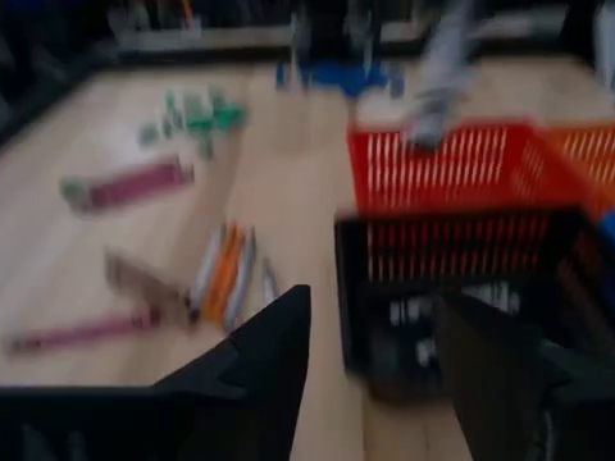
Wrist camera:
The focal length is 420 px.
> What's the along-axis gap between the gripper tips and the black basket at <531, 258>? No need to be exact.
~6 inches
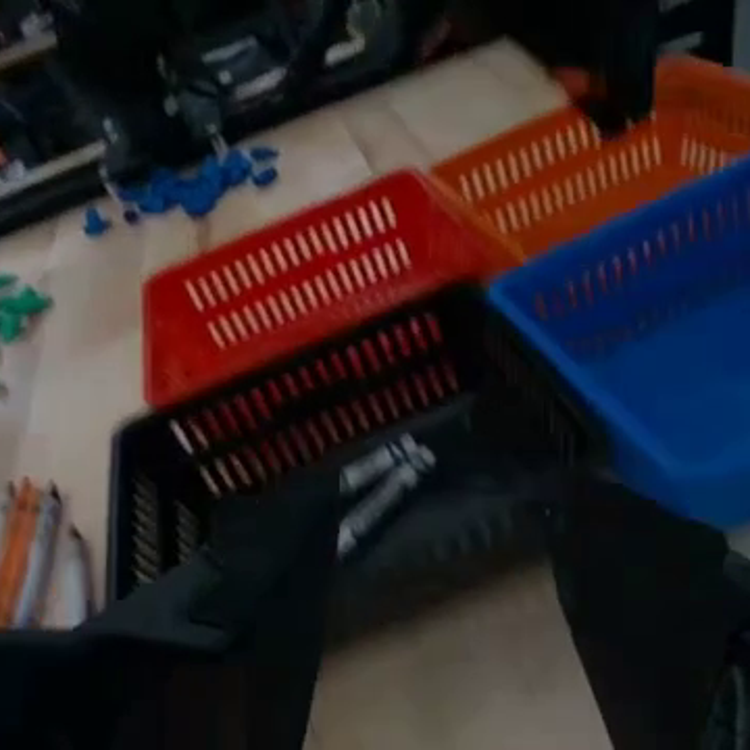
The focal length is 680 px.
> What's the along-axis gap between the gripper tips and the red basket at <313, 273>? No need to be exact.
~11 inches
